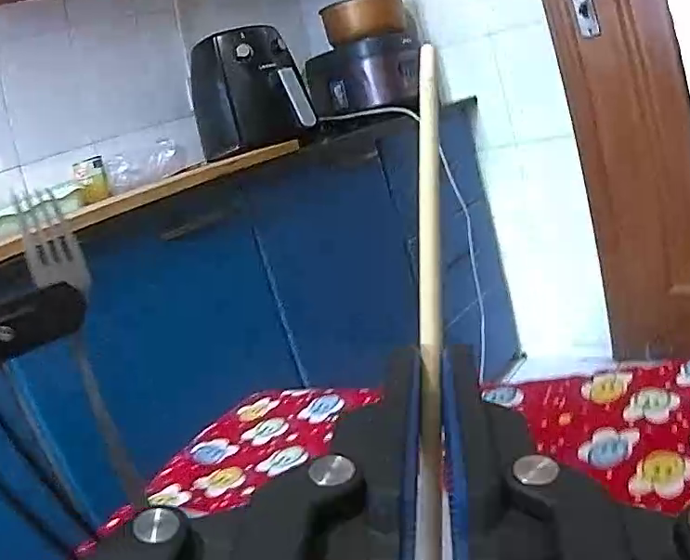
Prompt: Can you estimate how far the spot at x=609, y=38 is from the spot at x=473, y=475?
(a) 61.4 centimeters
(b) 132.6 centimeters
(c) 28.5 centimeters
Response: b

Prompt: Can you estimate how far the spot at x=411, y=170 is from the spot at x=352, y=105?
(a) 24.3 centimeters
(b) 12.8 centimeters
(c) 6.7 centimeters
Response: a

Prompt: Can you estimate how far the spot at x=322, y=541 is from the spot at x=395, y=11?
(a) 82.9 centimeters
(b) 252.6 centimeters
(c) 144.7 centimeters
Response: c

